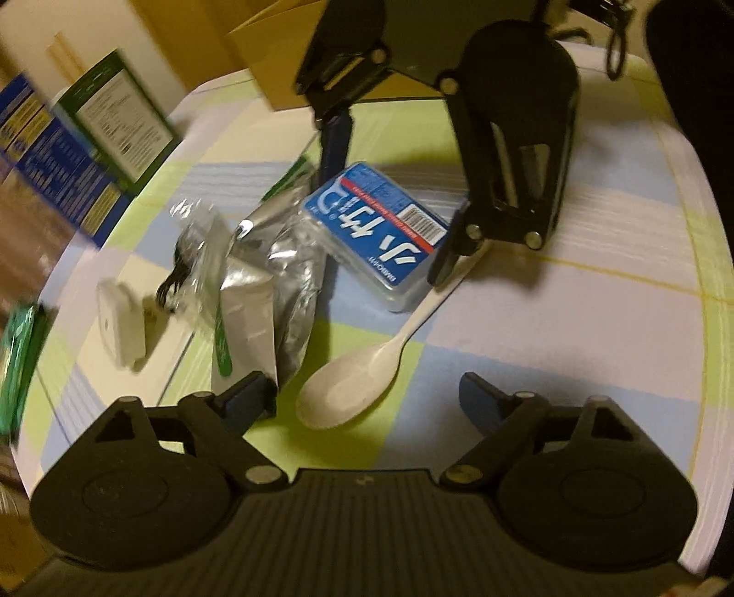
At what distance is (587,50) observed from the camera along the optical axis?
0.30 metres

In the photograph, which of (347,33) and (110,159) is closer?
(347,33)

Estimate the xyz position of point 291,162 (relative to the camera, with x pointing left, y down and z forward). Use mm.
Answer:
(73, -129, 314)

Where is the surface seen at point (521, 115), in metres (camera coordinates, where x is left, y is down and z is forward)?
(-0.058, -0.066, 0.104)

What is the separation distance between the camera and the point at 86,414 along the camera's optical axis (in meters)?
0.23

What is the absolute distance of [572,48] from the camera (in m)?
0.31

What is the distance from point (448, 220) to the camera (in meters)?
0.22

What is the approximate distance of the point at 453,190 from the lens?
0.24 m

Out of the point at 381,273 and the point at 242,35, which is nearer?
the point at 381,273

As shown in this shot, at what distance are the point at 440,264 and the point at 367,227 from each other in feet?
0.15

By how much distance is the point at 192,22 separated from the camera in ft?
1.69

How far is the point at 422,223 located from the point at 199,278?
0.458 ft

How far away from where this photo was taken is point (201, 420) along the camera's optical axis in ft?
0.26

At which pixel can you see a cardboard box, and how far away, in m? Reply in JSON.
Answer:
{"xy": [275, 69], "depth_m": 0.323}

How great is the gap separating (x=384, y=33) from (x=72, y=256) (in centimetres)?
55.9

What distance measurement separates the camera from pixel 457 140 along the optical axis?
12.9 centimetres

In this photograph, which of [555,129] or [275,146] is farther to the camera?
[275,146]

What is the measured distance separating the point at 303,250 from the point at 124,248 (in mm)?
286
